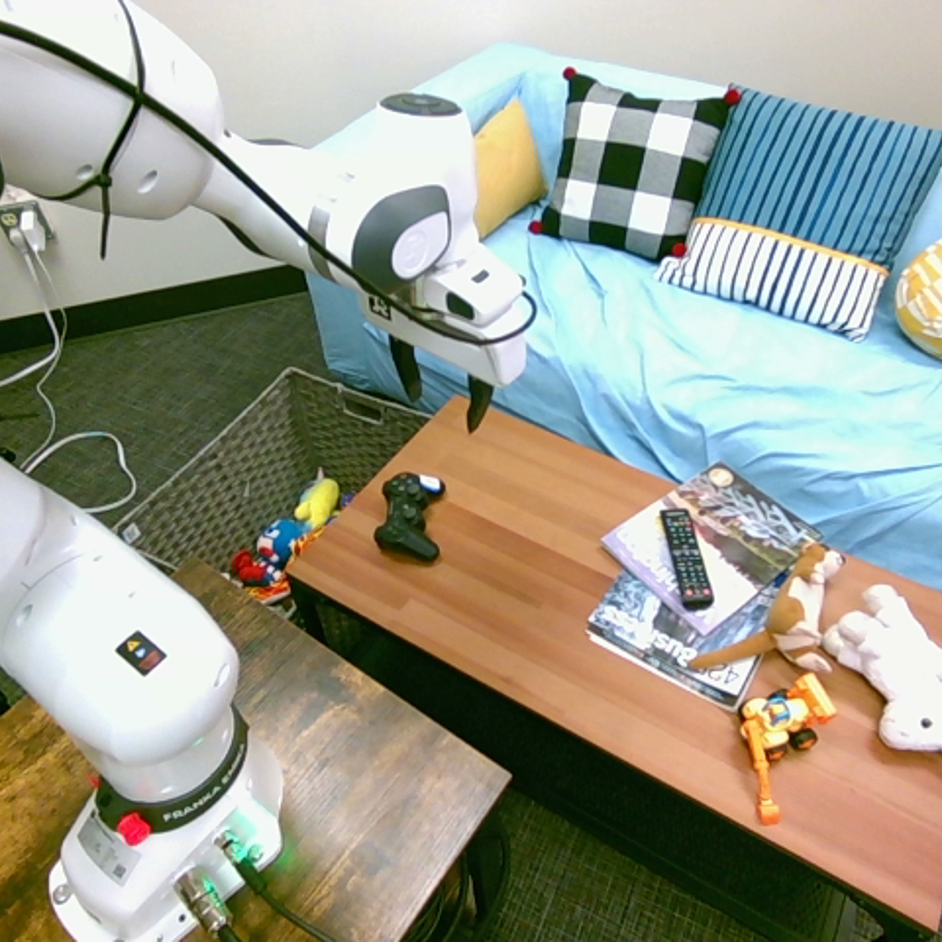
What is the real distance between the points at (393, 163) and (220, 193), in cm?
22.0
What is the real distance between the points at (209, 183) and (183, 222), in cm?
3.5
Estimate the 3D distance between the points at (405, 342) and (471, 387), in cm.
9.4
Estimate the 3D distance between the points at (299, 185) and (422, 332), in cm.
21.8
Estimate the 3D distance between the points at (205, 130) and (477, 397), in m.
0.463
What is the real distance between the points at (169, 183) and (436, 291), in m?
0.343
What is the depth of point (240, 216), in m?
0.653
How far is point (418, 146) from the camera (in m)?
0.657
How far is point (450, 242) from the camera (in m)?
0.695
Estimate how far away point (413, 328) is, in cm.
84.7
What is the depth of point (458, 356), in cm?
82.8
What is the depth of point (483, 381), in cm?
84.5
